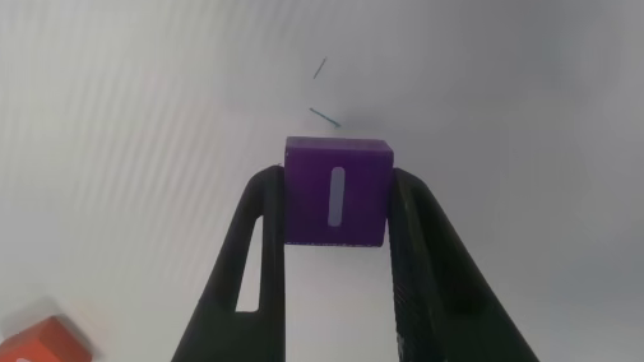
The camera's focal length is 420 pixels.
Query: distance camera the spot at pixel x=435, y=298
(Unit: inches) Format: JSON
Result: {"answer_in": 3.1}
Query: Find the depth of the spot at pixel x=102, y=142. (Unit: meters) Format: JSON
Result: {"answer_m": 0.154}
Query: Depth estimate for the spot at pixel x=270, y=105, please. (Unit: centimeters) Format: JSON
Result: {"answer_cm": 15.6}
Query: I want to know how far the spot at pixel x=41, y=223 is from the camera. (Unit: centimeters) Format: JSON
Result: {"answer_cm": 16.3}
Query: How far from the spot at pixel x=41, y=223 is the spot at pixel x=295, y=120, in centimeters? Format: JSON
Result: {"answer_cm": 11.3}
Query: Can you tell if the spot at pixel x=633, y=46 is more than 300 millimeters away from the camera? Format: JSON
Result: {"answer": false}
